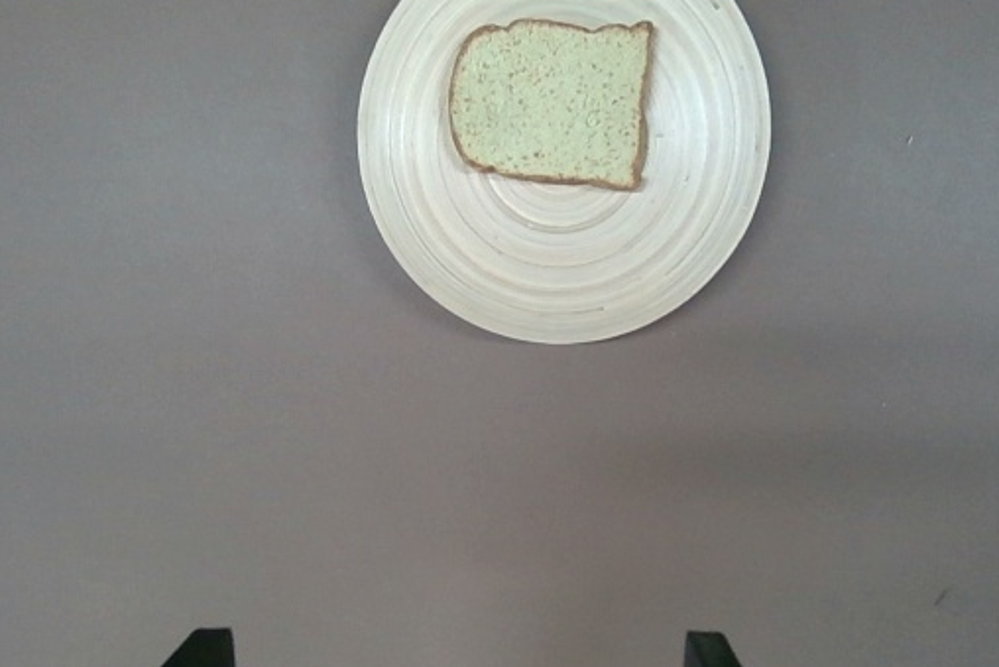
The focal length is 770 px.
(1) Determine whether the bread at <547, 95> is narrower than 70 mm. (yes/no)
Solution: no
